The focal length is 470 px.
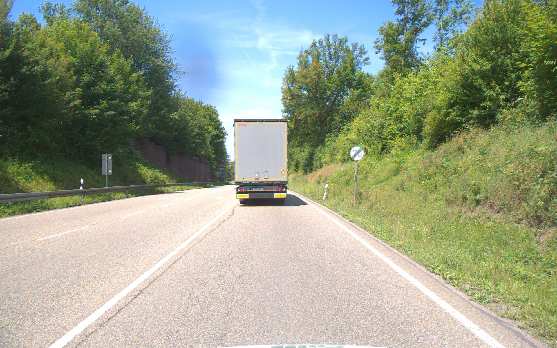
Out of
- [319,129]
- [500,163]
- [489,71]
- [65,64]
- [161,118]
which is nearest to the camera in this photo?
[500,163]

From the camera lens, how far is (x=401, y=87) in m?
25.6

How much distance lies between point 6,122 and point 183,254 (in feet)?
77.6

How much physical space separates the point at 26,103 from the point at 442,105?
22.9 m

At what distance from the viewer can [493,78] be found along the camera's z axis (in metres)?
15.4

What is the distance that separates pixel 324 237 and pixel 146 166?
44.5 m

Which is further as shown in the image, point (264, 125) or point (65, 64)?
point (65, 64)

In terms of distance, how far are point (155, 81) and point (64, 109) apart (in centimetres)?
3496

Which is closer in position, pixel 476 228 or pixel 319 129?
pixel 476 228

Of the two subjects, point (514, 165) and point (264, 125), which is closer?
point (514, 165)

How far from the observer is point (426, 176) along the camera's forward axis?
16.0 m

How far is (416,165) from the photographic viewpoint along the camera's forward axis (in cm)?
1778

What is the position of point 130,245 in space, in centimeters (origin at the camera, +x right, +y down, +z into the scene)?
(-336, 156, 1033)

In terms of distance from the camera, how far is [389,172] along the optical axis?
21357mm

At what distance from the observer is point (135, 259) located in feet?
28.1

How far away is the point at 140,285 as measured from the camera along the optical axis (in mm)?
6501

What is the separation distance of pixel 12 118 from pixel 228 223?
17762mm

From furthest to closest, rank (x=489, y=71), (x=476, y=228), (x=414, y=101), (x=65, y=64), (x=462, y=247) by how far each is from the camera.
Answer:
(x=65, y=64)
(x=414, y=101)
(x=489, y=71)
(x=476, y=228)
(x=462, y=247)

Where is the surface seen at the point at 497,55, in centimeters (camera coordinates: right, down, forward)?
(683, -352, 1489)

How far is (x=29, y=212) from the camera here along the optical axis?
2030 centimetres

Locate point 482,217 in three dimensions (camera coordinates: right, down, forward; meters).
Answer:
(4.50, 1.00, 10.56)

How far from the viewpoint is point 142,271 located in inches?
294

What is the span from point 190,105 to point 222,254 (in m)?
72.8
